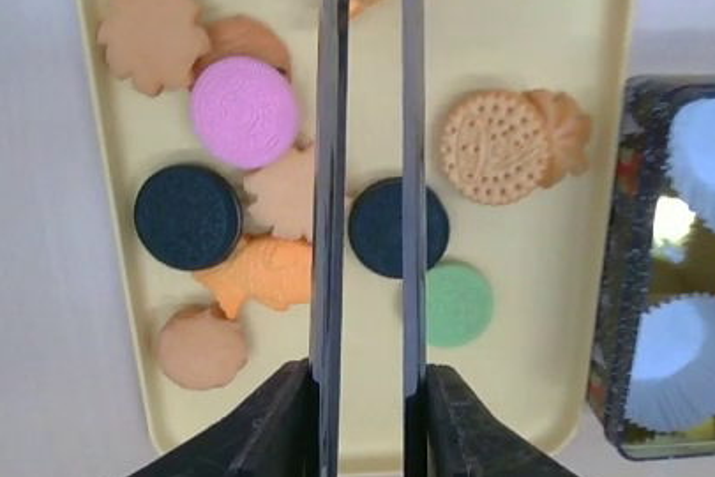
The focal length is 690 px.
which way does the green cookie at (454, 306) need to move to get to the pink cookie at (246, 110)? left or right?
left

Toward which side edge of the image should the black cookie at (189, 212) be moved to line up with the gripper?
right

Would the fingertips overshoot the level of the pink cookie at (246, 110) were the gripper moved 3 inches forward along its axis? Return a boolean.
false

